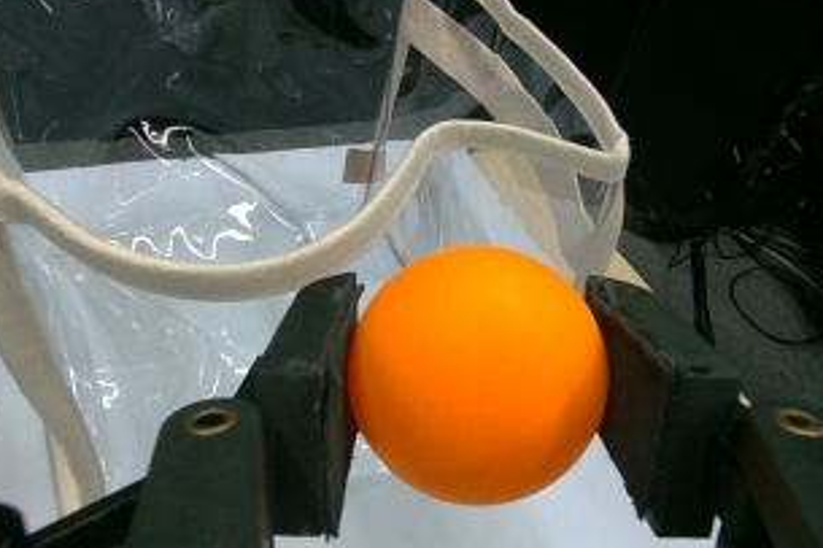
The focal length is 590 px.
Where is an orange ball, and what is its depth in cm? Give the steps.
Pixel: (476, 352)
Endpoints: (387, 466), (569, 285)
Size in pixels = √((569 − 387)² + (466 − 285)²) = 257 px
True size ≈ 4.0 cm
Depth = focal length × true size ÷ size in pixels = 590 × 4.0 ÷ 257 = 9.2 cm
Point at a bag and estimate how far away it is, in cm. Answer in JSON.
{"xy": [230, 133], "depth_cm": 41.2}
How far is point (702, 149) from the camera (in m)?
1.453
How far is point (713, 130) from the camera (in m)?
1.413
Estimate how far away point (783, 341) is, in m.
1.434
